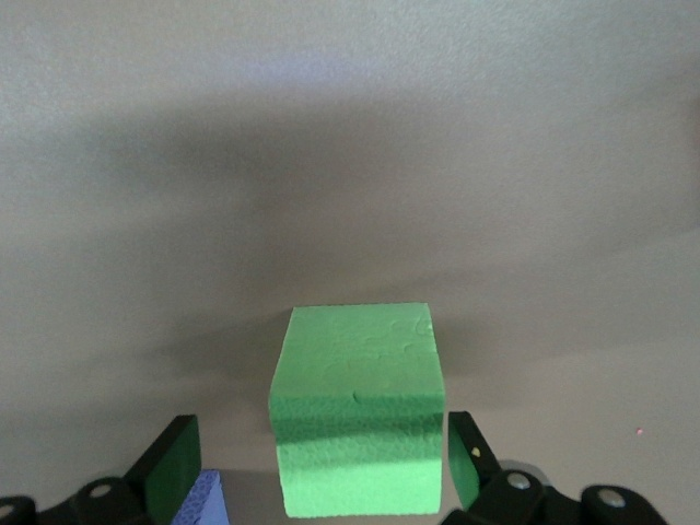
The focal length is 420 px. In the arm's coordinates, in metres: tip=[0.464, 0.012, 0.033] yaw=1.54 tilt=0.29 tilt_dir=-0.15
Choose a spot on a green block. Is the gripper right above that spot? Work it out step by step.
Green block: at (361, 438)
Going straight down, the gripper lands at: (324, 418)
Offset right in the picture ≈ 0.015 m
Offset up in the picture ≈ 0.011 m, ignoring height (the point only appears below the landing spot because of the viewpoint)
Picture right, in the arm's axes = (cos(yaw), sin(yaw)) = (cos(1.54), sin(1.54)) = (0.031, 1.000)
Picture up, in the arm's axes = (-sin(yaw), cos(yaw)) = (-1.000, 0.031)
Move = offset right · picture right + offset up · picture up = 0.015 · (0.031, 1.000) + 0.011 · (-1.000, 0.031) = (-0.011, 0.015) m
Target = tip + move = (0.464, 0.012) + (-0.011, 0.015) = (0.453, 0.027) m
Length of the move = √((-0.011)² + 0.015²) = 0.019 m
Lined up (within 0.02 m)? 0.019 < 0.02, so yes
